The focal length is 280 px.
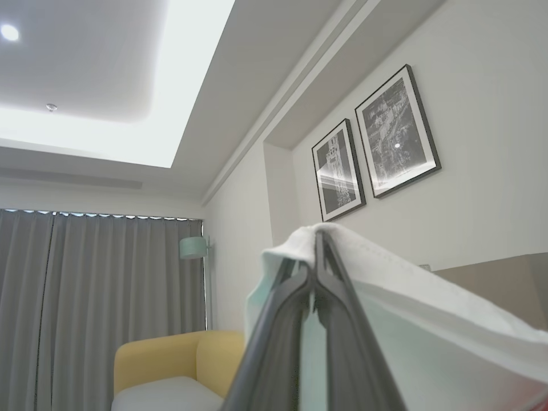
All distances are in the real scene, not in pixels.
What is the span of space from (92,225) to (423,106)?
3523 mm

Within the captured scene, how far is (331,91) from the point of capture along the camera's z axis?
1792 millimetres

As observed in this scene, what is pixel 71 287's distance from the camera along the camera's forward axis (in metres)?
3.05

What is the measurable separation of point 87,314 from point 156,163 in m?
1.73

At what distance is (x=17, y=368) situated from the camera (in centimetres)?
263.2

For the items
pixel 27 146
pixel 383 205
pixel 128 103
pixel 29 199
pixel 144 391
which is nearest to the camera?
pixel 383 205

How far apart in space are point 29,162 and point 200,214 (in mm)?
1778

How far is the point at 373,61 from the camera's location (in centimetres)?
156.9

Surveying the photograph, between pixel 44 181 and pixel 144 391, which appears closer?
pixel 144 391

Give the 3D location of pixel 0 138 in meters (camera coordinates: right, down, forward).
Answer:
(-2.258, -0.555, 2.500)

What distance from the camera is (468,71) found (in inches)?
43.72

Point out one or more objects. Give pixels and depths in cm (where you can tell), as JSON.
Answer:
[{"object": "garment", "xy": [435, 308]}, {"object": "yellow armchair", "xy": [173, 357], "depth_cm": 242.3}]

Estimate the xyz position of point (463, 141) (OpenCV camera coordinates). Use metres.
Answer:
(0.813, -0.281, 1.110)

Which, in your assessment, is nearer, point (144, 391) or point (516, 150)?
point (516, 150)

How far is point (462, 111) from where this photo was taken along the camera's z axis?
112.2cm

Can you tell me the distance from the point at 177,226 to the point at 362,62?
301.5cm

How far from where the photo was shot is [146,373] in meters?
2.33

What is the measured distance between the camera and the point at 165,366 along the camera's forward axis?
2383 mm
